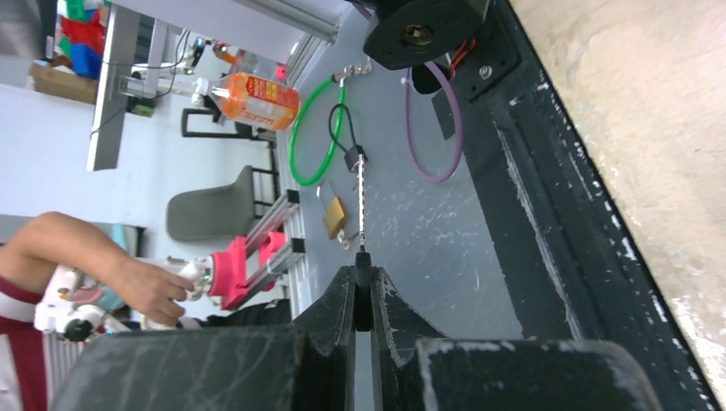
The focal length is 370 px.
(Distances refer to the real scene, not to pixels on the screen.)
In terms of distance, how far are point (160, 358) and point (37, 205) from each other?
2712 mm

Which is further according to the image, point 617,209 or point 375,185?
point 375,185

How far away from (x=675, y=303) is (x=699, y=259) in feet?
0.111

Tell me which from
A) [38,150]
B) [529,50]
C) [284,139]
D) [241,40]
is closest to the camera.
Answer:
[529,50]

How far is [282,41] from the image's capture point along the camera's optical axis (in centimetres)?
94.2

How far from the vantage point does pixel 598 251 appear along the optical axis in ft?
0.972

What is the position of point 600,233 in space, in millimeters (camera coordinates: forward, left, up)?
(296, -185, -18)

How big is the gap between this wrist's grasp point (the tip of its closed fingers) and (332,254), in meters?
0.484

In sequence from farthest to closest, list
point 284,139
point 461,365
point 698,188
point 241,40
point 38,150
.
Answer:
1. point 38,150
2. point 241,40
3. point 284,139
4. point 698,188
5. point 461,365

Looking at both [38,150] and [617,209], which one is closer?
[617,209]

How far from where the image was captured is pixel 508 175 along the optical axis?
36.7 centimetres

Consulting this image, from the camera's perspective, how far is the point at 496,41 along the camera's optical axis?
0.394 metres

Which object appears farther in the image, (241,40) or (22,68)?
(22,68)

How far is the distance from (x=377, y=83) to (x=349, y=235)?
0.788ft

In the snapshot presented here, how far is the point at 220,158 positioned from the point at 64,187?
0.947 meters

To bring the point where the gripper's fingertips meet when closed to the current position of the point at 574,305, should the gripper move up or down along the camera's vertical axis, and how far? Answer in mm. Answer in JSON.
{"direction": "down", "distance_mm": 52}

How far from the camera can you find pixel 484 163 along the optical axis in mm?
394

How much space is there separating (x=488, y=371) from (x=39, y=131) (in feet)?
9.761

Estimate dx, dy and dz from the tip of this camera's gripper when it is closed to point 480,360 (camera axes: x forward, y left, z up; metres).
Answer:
(-0.116, -0.011, 0.013)

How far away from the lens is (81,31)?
8.035 ft

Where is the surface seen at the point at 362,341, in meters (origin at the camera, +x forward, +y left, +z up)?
(0.098, 0.002, -0.035)

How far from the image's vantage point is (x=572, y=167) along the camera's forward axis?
1.055ft

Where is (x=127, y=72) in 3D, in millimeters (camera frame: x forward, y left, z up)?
(934, 617, 351)

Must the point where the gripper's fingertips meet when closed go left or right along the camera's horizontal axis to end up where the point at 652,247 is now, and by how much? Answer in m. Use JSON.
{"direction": "right", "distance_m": 0.209}

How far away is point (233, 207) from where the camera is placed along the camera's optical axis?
2.500 m

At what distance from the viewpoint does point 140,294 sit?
586 millimetres

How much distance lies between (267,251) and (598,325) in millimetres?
682
